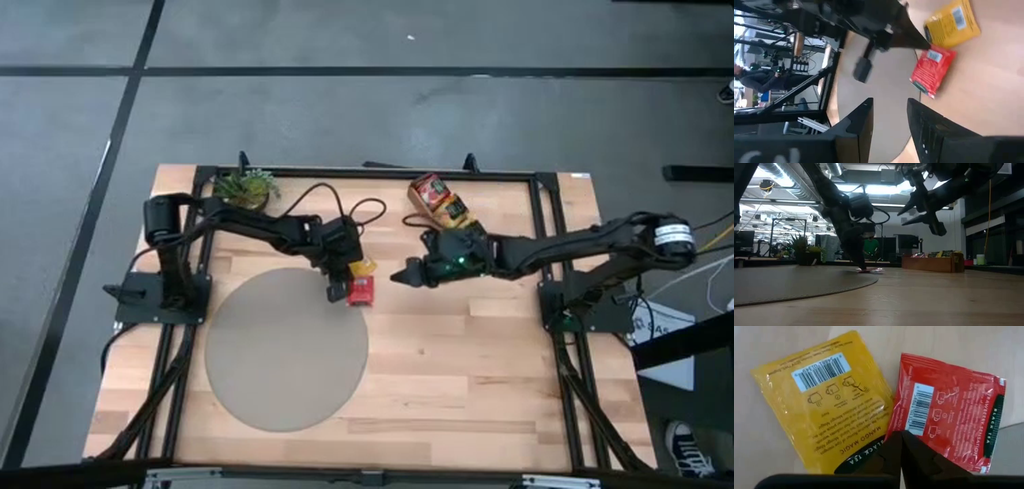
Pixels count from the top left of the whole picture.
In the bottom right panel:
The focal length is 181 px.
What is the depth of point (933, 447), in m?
0.110
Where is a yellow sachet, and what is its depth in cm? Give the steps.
Location: (825, 395)
Endpoints: (785, 431), (883, 376)
Size in the image = sqrt((883 - 785)**2 + (431 - 376)**2) = 112 px
True size ~ 6.2 cm
Distance from the camera = focal length * true size / size in the image = 181 * 6.2 / 112 = 10.0 cm
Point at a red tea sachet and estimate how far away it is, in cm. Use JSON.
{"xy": [949, 420], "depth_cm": 11.4}
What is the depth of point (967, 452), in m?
0.114
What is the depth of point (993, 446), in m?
0.119
